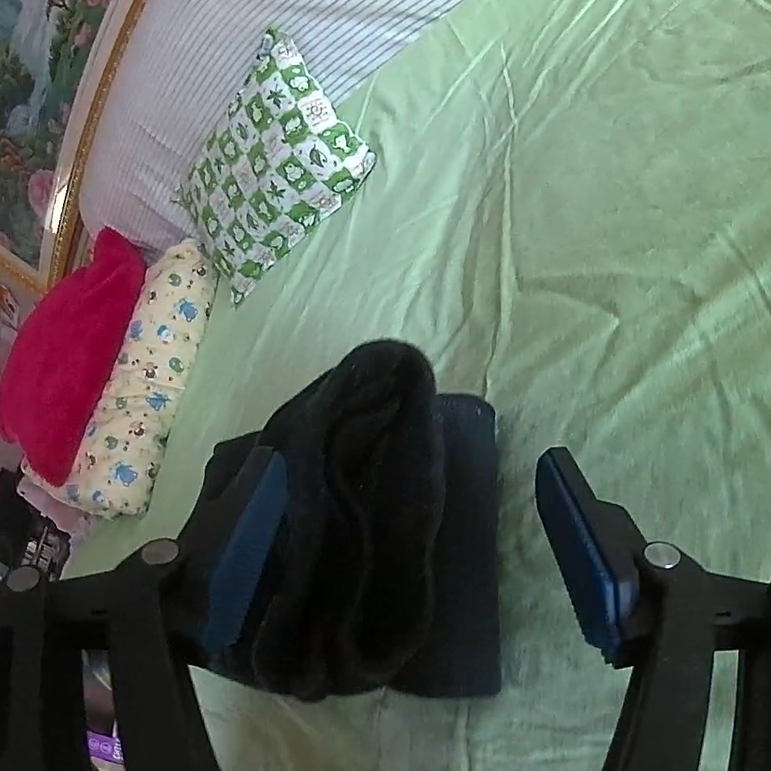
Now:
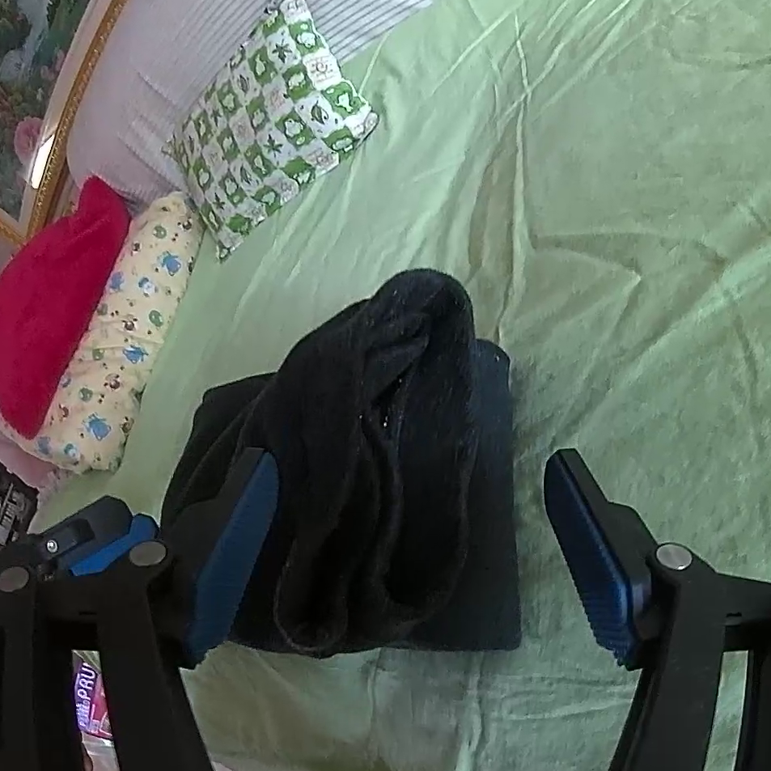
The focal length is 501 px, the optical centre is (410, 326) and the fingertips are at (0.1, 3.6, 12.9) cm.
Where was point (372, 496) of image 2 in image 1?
[345, 554]
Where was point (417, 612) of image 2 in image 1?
[383, 671]
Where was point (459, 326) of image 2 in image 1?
[422, 394]
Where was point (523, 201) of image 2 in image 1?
[510, 242]
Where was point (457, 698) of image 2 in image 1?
[448, 738]
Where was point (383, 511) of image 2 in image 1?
[355, 570]
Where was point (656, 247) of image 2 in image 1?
[634, 287]
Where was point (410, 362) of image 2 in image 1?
[383, 426]
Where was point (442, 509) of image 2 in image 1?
[407, 572]
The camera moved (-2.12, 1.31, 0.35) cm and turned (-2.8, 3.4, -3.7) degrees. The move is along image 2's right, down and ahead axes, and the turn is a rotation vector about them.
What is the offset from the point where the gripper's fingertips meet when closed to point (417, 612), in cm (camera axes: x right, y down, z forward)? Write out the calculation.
Match in image 1: (383, 671)
Lens distortion: too large to triangulate
Depth: about 12.5 cm
Right of the camera: about 0.2 cm
Down from the camera: about 8.1 cm
Offset = (right, down, depth) - fingertips = (0.2, 8.1, 12.5) - (0.1, 3.6, 12.9) = (0.1, 4.5, -0.4) cm
Would the fingertips close on that exact spot? no
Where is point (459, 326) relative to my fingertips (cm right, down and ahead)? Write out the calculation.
Match in image 1: (422, 394)
Lens distortion: small
Without the rotation = (422, 394) rotated by (2.8, -3.4, 3.7) degrees = (389, 369)
Disparity in x = 389 - 459 = -70 px
Pixels from centre = 389 - 410 = -21 px
Depth = (focal length * move right - pixels from centre * move ahead) / disparity = (501 * (-2.12) - (-21) * 0.35) / (-70) = (-1062.12 - (-7.35)) / (-70) = -1054.77 / (-70) = 15.1 cm
Right of the camera = (x - centre x) * depth / focal length = (459 - 410) * 15.1 / 501 = 1.5 cm
Down from the camera = (y - centre y) * depth / focal length = (326 - 326) * 15.1 / 501 = 0.0 cm
Offset = (right, down, depth) - fingertips = (1.5, 0.0, 15.1) - (0.1, 3.6, 12.9) = (1.4, -3.6, 2.2) cm
Would the fingertips close on that exact spot? no
